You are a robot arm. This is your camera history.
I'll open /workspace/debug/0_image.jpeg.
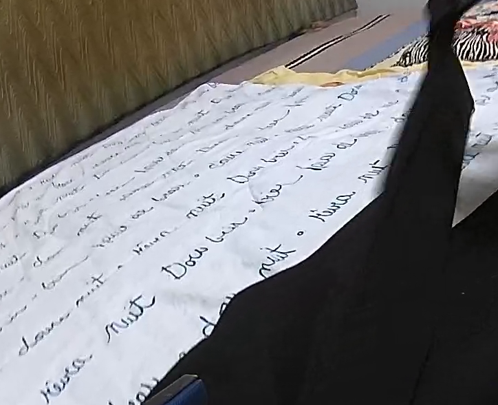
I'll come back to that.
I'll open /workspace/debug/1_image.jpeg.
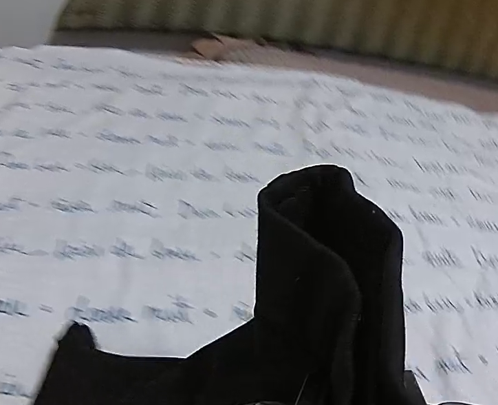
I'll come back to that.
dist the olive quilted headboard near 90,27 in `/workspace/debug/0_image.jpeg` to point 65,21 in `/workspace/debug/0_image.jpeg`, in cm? 7.4
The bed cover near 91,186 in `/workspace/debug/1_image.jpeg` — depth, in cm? 48.7
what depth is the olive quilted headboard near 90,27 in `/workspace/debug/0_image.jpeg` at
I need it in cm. 121.4
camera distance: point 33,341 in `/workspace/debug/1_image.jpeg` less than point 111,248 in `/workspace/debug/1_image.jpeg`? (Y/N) Y
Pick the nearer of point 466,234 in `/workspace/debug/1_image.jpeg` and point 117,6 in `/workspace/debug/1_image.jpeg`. point 466,234 in `/workspace/debug/1_image.jpeg`
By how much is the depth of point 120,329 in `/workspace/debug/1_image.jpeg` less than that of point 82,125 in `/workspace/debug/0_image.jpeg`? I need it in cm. 87.7
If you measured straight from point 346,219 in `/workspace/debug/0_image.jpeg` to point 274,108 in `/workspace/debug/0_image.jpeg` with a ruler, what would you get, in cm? 39.1
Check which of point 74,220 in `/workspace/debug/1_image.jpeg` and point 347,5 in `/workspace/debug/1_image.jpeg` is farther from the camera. point 347,5 in `/workspace/debug/1_image.jpeg`
